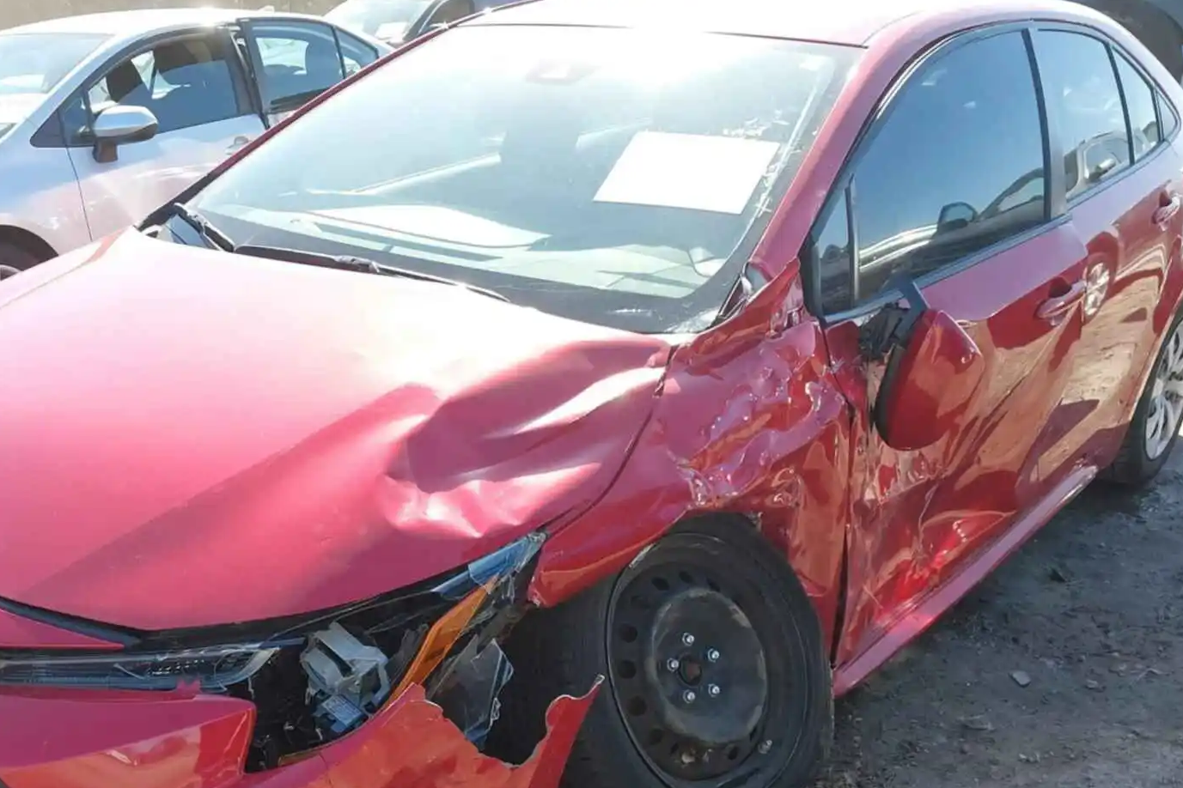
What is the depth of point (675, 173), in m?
2.742
